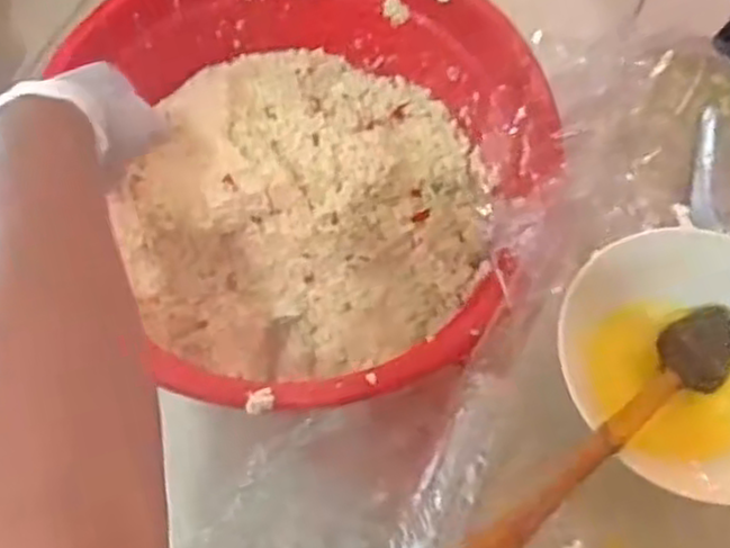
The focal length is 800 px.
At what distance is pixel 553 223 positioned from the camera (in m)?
0.562

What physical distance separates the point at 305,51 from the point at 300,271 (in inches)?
9.03

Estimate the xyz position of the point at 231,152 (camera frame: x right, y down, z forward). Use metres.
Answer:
(-0.129, -0.117, 0.751)

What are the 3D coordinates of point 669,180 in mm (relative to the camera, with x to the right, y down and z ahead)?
(208, -66, 564)

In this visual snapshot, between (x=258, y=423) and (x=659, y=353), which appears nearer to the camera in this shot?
(x=659, y=353)

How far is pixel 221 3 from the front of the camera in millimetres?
742

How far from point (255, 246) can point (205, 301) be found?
7.1 centimetres

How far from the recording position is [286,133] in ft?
2.581

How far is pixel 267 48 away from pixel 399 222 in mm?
226

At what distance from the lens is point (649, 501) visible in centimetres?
48.3

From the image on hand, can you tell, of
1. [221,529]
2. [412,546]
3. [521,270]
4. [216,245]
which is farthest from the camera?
[216,245]

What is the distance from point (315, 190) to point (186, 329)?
17.8cm

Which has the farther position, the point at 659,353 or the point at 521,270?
the point at 521,270

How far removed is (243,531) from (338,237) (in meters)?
0.268

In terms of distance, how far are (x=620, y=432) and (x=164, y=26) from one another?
0.536 meters

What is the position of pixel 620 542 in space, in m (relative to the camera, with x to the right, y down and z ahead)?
(0.142, 0.150, 0.479)

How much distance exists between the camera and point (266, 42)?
2.581ft

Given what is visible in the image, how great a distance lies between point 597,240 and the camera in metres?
0.559

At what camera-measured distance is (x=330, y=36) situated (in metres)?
0.790

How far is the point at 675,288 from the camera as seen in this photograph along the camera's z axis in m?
0.506

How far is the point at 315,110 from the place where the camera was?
799 millimetres

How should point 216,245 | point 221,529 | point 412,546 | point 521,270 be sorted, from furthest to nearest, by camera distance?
point 216,245 > point 221,529 > point 521,270 > point 412,546

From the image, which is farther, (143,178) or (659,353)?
(143,178)
